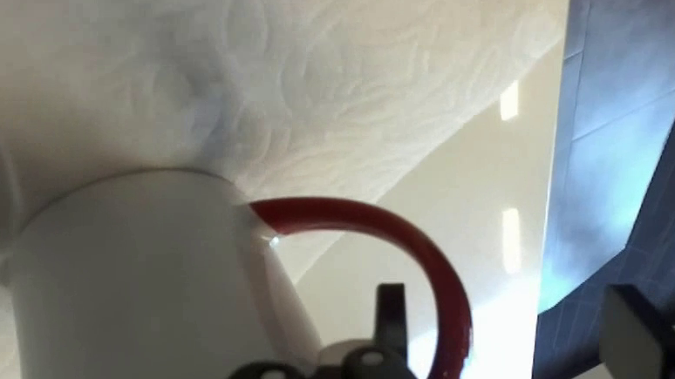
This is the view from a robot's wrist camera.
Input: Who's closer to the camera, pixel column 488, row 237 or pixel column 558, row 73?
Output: Pixel column 558, row 73, I think.
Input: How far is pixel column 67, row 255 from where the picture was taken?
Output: It's about 157 millimetres away.
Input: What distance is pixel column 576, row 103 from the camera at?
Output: That's 1694 millimetres.
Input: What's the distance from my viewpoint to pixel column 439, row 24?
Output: 168 millimetres, roughly.
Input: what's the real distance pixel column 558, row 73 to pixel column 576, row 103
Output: Somewhere around 1600 millimetres.
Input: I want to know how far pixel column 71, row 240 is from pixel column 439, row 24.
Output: It's about 106 millimetres.
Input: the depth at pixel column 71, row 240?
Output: It's 159 millimetres away.
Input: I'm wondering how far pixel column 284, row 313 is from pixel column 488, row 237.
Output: I'd say 158 millimetres.
